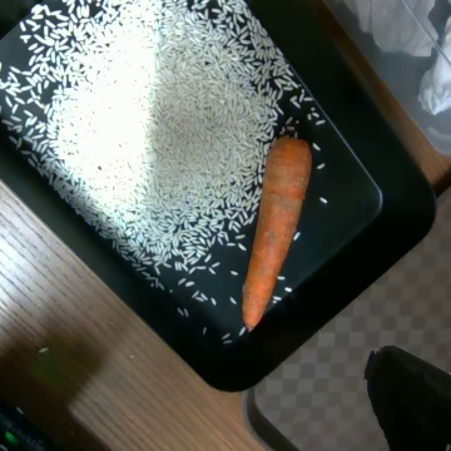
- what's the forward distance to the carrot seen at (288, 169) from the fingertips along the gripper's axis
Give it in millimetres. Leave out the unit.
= 168
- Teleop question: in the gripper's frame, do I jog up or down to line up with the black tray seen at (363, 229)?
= down
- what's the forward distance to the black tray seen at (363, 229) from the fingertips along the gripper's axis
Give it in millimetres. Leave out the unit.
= 190
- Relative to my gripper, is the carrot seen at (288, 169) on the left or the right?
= right
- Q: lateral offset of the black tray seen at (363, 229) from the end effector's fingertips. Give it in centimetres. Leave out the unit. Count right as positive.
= 13.5
